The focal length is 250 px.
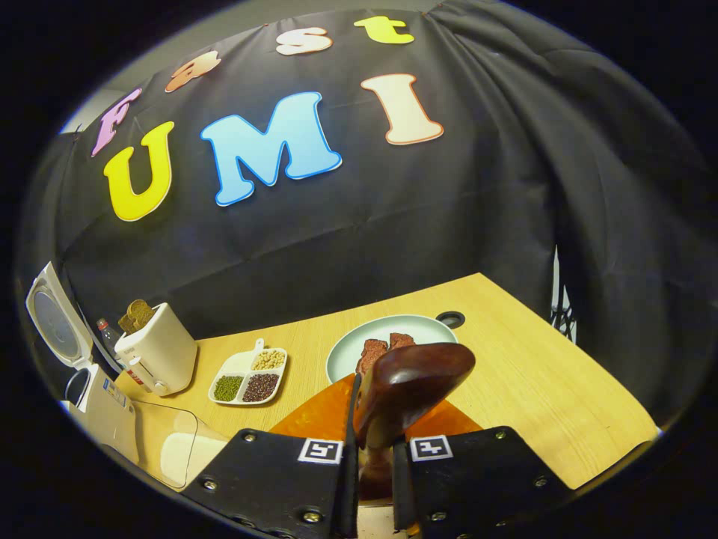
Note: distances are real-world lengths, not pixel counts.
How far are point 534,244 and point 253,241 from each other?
0.772 meters

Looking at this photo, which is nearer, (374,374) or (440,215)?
(374,374)

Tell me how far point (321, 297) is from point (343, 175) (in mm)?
368

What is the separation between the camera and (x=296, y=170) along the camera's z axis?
55.2 centimetres

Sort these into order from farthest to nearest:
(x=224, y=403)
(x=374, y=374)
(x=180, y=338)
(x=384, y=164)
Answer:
1. (x=384, y=164)
2. (x=180, y=338)
3. (x=224, y=403)
4. (x=374, y=374)

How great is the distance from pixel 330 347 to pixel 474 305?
0.942 feet

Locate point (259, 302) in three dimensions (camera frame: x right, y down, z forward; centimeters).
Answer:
(-28.3, 10.2, 63.8)

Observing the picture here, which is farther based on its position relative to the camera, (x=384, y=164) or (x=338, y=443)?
(x=384, y=164)

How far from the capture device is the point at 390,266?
0.631m

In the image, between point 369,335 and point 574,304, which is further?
point 574,304

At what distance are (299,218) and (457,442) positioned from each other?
60.1 centimetres

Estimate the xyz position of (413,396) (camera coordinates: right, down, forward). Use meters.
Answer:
(0.015, 0.041, 0.059)

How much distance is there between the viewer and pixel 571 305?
1.749 ft

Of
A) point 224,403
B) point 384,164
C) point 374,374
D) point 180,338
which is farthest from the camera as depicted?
point 384,164

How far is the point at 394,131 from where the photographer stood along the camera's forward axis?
1.724ft

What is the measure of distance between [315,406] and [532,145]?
77.3 centimetres

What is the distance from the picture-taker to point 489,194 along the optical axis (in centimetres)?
55.2

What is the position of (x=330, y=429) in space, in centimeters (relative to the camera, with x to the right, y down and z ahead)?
(-1.3, 7.6, 8.1)

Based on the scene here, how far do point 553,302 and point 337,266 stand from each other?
0.709 meters

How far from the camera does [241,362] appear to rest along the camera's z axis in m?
0.408

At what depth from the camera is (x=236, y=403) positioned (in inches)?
11.57

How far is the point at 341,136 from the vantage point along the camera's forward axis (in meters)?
0.532

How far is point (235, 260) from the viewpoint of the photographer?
59.7 cm
